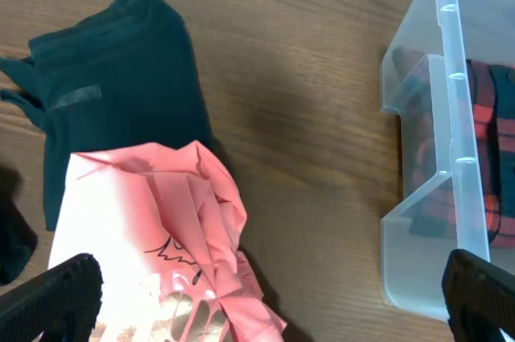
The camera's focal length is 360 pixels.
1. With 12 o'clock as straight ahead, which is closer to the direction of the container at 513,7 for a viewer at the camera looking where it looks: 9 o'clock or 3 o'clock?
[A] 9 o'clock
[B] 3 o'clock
B
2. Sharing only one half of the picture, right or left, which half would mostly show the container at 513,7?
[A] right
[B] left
A
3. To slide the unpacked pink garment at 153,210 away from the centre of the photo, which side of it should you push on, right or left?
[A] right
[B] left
A
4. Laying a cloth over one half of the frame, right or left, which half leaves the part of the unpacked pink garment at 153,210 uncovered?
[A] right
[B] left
A
